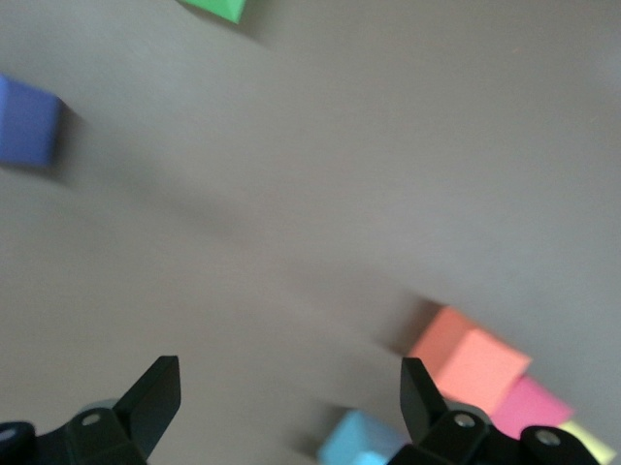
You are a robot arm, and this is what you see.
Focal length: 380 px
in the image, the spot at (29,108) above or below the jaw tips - Above
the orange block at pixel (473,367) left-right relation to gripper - Right
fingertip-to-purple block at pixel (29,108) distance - 28.8 cm
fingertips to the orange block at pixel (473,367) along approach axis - 14.0 cm
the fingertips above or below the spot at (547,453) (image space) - Above
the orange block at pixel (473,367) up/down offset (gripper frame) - 5.9 cm down
